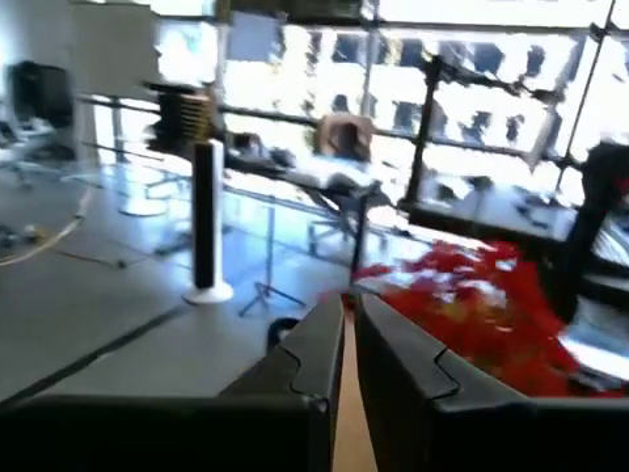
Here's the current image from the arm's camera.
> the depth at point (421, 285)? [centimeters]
32.0 centimeters.
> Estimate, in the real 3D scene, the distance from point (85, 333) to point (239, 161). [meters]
1.119 meters.
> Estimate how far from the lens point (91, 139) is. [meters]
4.074 meters.
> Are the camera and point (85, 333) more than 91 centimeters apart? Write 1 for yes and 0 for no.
1
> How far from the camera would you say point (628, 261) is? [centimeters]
101.4 centimeters.
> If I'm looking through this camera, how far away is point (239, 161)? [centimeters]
222.2 centimeters.
